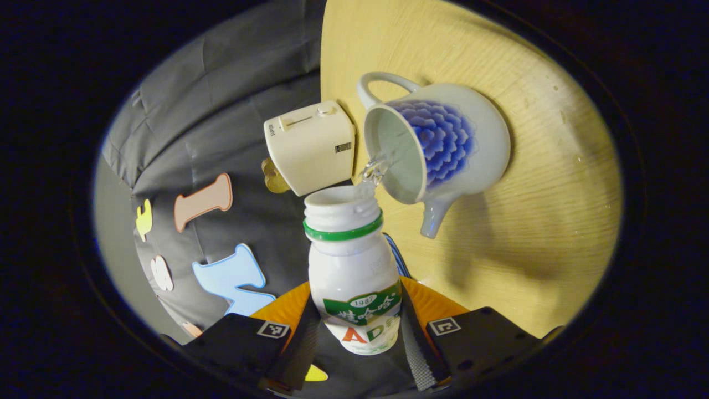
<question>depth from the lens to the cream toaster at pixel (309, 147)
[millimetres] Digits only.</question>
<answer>285</answer>
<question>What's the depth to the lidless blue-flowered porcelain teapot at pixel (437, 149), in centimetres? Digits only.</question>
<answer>6.8</answer>
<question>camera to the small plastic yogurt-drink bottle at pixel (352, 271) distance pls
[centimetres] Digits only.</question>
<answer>8.3</answer>
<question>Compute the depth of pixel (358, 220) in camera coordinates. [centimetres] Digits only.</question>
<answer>8.0</answer>
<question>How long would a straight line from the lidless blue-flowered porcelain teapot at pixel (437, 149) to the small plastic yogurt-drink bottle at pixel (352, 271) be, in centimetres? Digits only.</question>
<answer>7.7</answer>
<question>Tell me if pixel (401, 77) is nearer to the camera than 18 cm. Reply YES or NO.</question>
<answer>YES.</answer>
